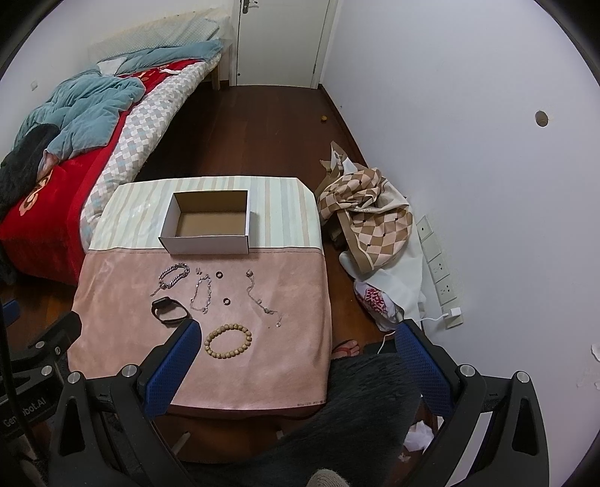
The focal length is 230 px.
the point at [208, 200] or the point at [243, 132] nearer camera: the point at [208, 200]
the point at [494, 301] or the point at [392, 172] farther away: the point at [392, 172]
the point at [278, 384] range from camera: 35.5 centimeters
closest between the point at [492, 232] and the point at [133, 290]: the point at [133, 290]
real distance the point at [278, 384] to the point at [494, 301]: 63.1 centimeters
